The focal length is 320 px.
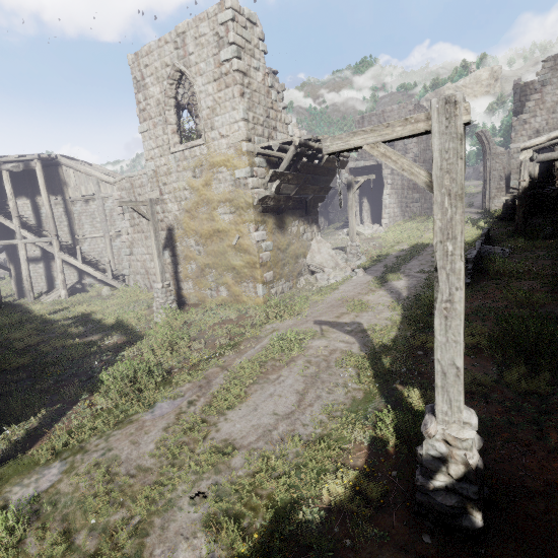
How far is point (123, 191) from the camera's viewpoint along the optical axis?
61.7 feet

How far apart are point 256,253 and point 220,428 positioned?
7975 millimetres

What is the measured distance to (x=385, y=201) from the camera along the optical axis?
2831 centimetres

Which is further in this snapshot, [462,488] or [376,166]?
[376,166]

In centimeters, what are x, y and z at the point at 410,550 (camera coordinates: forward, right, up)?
(371, 149, -309)

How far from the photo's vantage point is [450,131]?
3245mm

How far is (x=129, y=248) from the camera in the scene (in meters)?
19.6

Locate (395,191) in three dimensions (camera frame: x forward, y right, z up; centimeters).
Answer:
(2979, 1061, 804)

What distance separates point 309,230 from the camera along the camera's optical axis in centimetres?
1684

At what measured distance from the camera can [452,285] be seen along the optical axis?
11.5 feet

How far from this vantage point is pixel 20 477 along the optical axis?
540cm

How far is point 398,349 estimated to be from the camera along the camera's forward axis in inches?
323

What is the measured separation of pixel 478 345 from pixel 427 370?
4.40 feet

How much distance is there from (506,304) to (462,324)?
8.36 meters

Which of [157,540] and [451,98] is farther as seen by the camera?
[157,540]

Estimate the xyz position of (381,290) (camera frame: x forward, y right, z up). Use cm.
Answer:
(1282, 405, -45)

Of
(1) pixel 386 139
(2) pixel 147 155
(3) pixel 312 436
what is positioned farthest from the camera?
(2) pixel 147 155

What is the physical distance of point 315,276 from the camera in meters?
16.6

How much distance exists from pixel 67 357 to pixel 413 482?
11430mm

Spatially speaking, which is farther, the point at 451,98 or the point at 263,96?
the point at 263,96

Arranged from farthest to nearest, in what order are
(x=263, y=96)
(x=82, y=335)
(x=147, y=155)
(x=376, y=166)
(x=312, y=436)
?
(x=376, y=166) → (x=147, y=155) → (x=82, y=335) → (x=263, y=96) → (x=312, y=436)

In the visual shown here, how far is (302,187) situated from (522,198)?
12.8 m

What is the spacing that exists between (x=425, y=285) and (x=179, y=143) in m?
11.9
